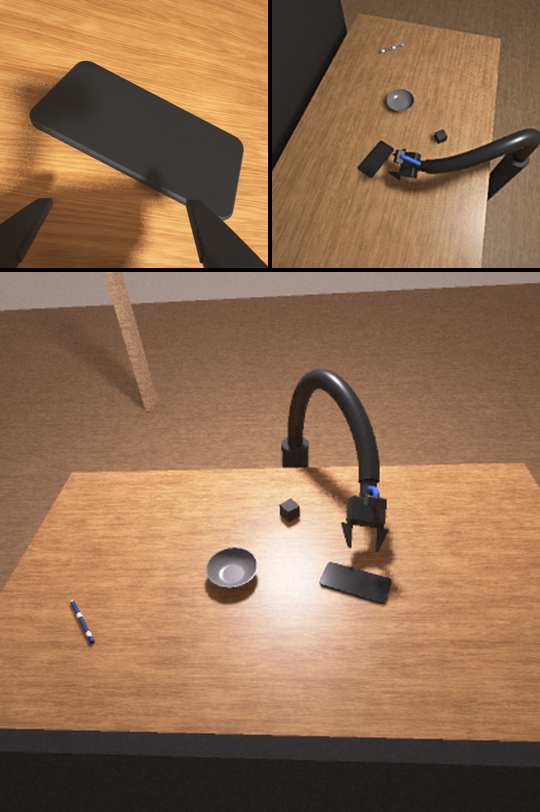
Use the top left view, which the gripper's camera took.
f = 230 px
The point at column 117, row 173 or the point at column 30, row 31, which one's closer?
point at column 117, row 173

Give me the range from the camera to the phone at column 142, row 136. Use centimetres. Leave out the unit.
17.2

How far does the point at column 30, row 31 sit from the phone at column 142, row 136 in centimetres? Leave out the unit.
14.4

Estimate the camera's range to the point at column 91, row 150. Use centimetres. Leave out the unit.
15.8

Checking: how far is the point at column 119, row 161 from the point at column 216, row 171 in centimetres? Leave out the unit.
7.3

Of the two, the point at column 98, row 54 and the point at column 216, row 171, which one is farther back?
point at column 98, row 54

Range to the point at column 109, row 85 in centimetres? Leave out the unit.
19.1

